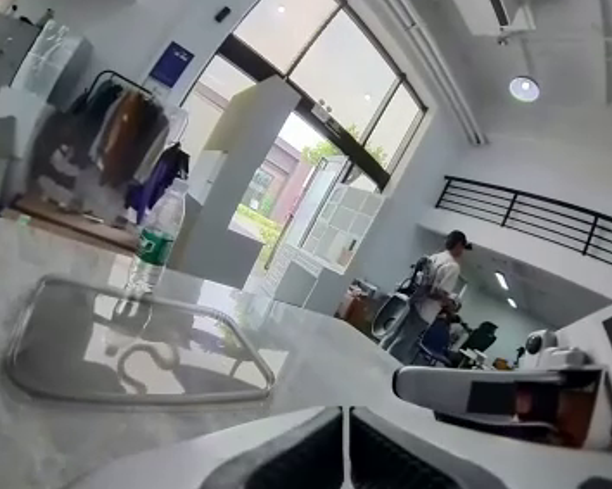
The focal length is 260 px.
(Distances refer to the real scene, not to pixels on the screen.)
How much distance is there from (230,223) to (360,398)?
1.847 metres

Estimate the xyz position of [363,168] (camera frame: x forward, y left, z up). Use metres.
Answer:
(4.504, -1.006, 1.372)

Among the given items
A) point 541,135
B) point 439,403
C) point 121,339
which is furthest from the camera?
point 541,135

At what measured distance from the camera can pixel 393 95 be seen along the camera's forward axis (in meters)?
4.389

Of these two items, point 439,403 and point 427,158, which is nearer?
point 439,403

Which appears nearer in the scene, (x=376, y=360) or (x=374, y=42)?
(x=376, y=360)

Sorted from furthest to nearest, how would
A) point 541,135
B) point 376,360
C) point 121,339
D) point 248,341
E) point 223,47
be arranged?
point 541,135, point 223,47, point 376,360, point 248,341, point 121,339

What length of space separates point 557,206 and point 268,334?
17.409 ft

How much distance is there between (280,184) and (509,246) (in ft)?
13.212

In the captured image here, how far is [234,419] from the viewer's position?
0.287 meters

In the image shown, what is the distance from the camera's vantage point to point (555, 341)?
14.0 cm

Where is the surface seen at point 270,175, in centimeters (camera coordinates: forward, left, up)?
(416.1, 57.3, 110.8)

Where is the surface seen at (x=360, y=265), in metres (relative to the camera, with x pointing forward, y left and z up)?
(3.331, -0.710, -0.268)

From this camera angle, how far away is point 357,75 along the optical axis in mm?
3972

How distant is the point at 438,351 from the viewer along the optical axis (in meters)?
2.955

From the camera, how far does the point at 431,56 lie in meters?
3.752

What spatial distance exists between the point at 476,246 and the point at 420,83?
327.5 centimetres

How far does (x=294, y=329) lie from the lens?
0.703 m

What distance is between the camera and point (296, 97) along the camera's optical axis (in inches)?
75.46

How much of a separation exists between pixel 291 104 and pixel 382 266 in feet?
12.571

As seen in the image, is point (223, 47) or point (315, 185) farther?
point (315, 185)

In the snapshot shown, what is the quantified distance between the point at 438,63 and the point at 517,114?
2.352 m

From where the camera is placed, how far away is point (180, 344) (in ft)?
1.269
